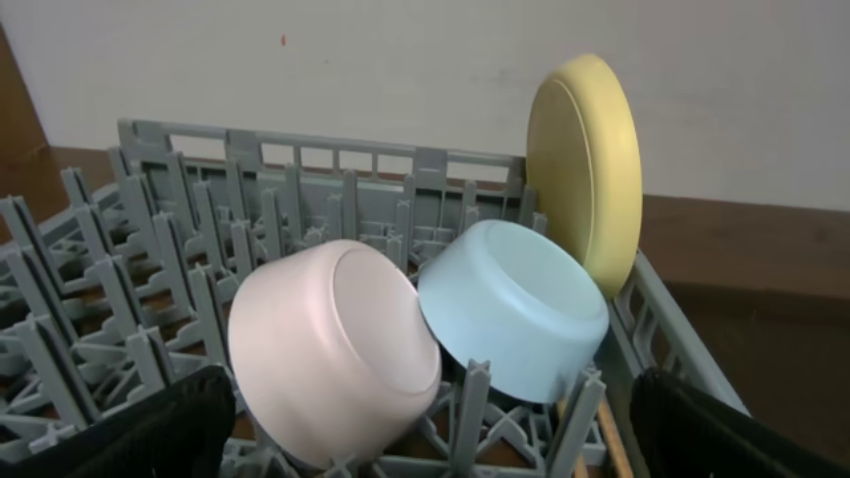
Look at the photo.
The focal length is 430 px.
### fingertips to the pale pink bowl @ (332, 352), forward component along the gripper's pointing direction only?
6.8 centimetres.

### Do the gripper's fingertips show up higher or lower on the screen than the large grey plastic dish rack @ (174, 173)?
Lower.

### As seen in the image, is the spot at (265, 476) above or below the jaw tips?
Below.

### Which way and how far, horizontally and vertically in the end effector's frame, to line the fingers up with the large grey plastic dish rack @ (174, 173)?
Left: 24.9 centimetres; down: 5.4 centimetres.

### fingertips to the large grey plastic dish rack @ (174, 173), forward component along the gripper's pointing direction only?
33.5 centimetres.

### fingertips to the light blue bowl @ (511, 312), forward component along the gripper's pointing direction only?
10.6 centimetres.

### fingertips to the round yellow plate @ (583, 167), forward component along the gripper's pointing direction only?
18.8 centimetres.

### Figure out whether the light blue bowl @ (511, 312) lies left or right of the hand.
Right.

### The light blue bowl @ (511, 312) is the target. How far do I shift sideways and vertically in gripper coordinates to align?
Right: 4.2 centimetres; down: 5.5 centimetres.

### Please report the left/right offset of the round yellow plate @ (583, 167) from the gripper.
Right: 9.6 centimetres.

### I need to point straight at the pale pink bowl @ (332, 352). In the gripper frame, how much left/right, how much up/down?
Left: 3.9 centimetres; down: 4.7 centimetres.

